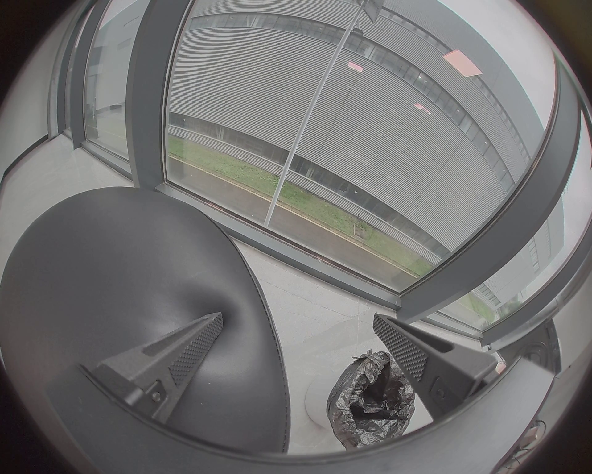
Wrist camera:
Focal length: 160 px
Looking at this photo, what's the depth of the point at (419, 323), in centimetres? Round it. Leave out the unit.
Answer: 73
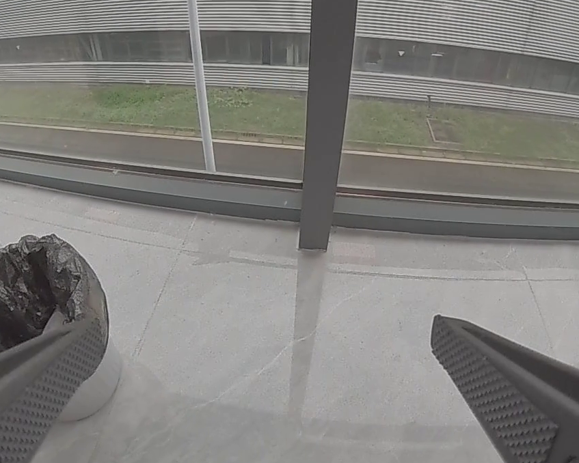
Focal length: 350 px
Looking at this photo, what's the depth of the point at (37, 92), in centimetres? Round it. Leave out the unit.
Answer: 74
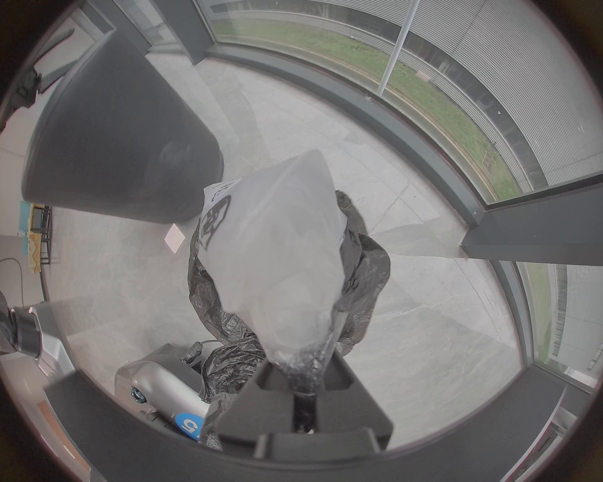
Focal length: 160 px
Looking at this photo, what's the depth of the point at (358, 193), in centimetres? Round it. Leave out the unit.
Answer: 40
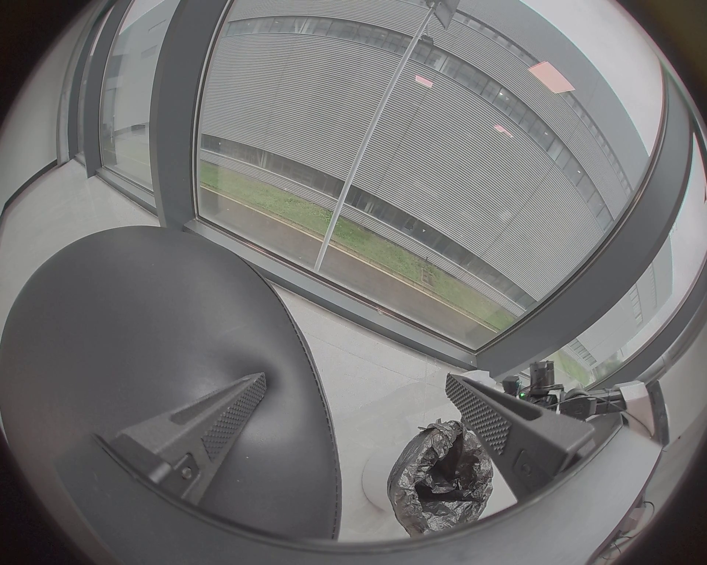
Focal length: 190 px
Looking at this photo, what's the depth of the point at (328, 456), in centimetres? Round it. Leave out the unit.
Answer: 8
